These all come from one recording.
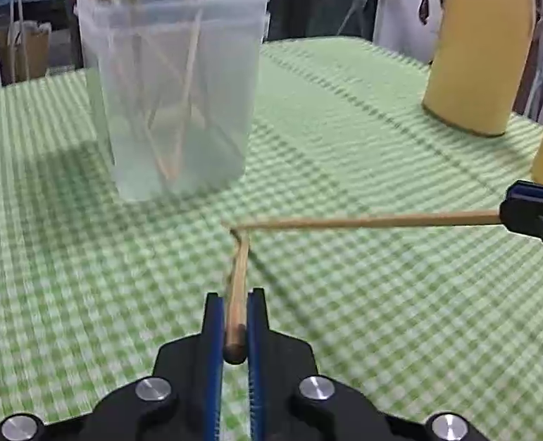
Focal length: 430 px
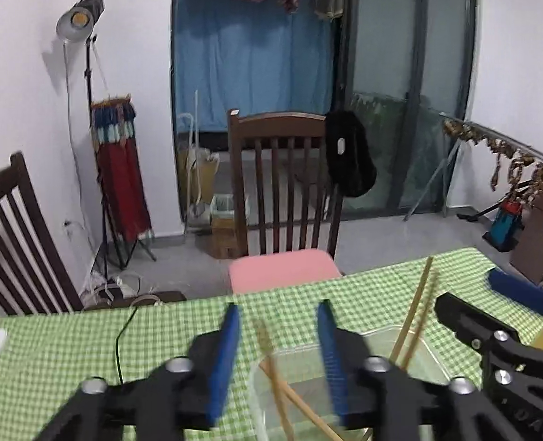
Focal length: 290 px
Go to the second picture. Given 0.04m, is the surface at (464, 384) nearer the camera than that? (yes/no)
no
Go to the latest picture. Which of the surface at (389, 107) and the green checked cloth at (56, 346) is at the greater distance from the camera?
surface at (389, 107)
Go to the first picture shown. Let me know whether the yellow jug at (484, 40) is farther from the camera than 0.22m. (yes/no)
yes
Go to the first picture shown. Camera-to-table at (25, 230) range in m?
0.321
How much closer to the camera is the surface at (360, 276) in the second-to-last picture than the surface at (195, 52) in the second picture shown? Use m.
2.034
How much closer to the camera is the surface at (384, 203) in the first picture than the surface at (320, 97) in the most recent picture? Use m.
2.332
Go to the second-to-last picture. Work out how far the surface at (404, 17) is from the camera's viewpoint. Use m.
2.697
